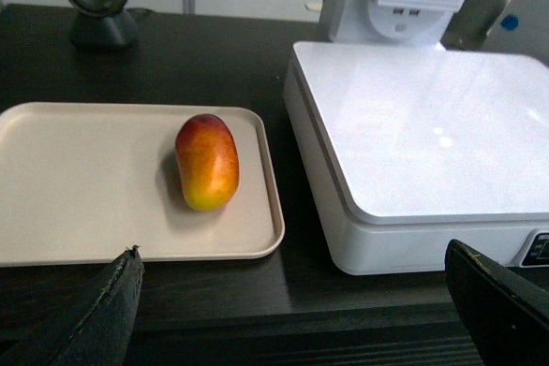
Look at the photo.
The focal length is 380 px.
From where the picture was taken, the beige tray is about 38.1 cm away.
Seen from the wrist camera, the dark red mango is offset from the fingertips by 5.4 cm to the left.
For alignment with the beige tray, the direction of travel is left.
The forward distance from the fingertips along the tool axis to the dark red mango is 22.8 cm.
